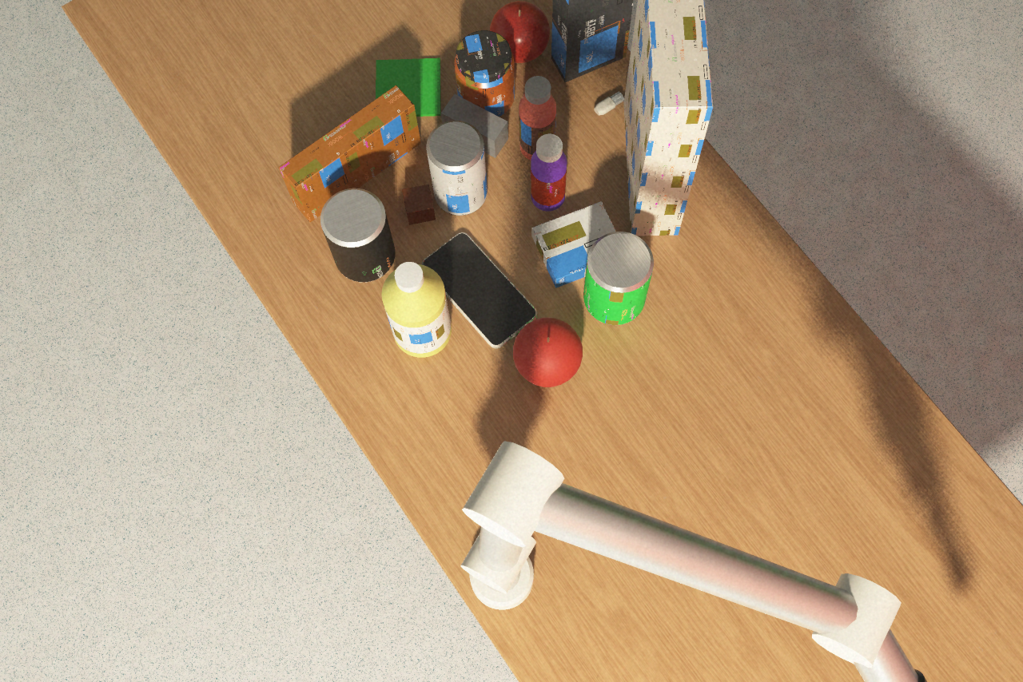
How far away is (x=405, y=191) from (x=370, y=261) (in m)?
0.112

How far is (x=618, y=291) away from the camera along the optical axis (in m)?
1.311

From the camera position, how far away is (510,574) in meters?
1.145

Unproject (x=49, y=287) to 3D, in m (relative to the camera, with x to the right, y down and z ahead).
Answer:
(-0.835, -0.096, 2.152)

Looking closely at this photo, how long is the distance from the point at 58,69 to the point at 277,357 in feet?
2.472

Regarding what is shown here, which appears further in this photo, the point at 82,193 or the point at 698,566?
the point at 82,193

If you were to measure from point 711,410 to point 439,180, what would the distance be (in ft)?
1.353

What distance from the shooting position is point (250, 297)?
2139 mm

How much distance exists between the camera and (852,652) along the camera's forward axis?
954 mm

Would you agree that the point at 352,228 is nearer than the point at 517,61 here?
Yes

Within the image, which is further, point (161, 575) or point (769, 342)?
point (161, 575)

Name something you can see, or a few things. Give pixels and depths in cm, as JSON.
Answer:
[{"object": "can", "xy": [358, 235], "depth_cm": 133.6}, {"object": "cube", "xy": [419, 204], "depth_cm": 143.3}]

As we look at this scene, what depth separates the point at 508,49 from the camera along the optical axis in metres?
1.429

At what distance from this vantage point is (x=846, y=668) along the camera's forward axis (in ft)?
4.180

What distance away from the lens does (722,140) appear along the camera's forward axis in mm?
2233

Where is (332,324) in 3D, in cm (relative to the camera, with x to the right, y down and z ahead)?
(-21.3, -1.9, 141.8)

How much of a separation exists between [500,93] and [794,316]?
445mm

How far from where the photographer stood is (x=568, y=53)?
146.4 cm
